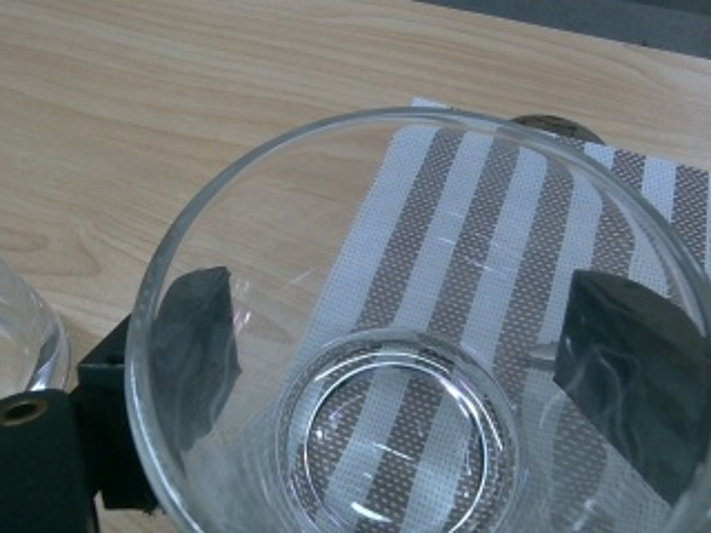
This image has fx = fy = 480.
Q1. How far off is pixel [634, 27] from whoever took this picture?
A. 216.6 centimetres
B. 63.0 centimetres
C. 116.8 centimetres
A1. C

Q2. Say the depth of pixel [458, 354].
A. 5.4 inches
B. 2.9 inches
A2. A

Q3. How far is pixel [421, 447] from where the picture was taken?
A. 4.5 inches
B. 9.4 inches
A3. A

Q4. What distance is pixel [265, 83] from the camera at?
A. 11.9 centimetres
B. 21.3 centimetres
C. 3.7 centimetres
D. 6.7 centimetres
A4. B

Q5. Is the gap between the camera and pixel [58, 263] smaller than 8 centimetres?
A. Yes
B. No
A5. B

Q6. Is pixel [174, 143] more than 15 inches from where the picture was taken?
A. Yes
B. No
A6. B

